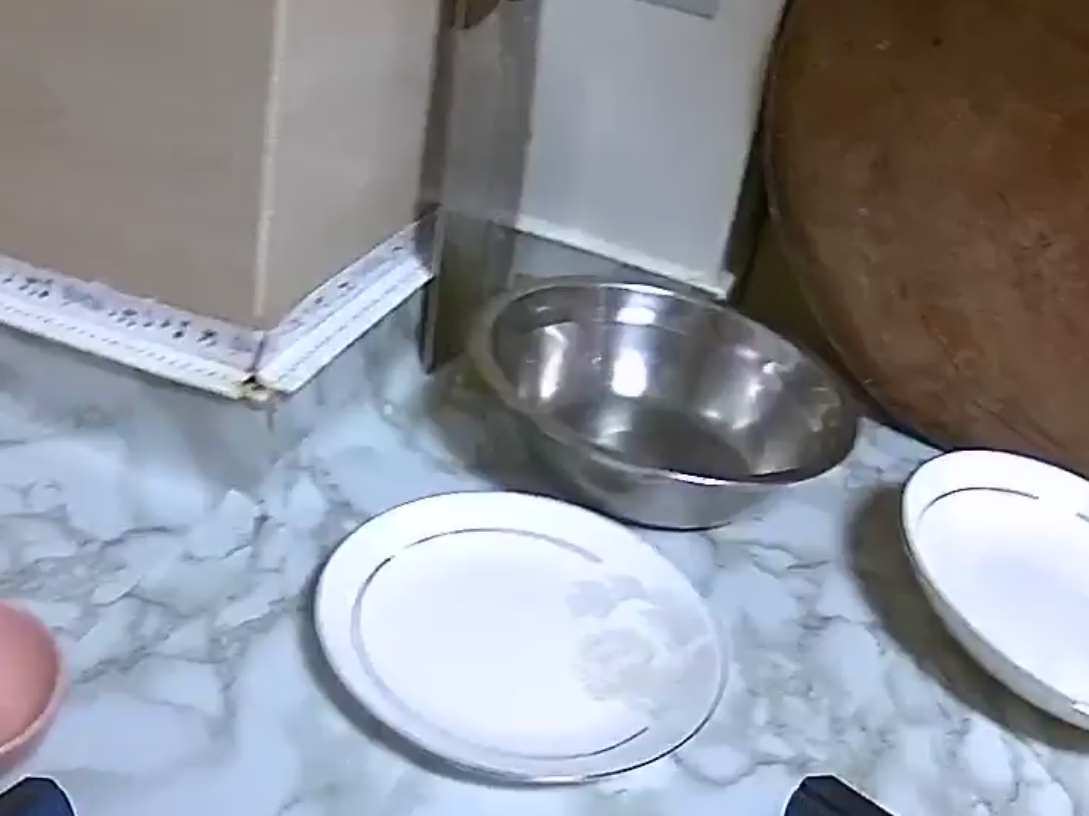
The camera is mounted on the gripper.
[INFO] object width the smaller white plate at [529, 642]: 16 cm
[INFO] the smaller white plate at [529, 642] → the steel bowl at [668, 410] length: 20 cm
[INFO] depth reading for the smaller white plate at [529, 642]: 42 cm
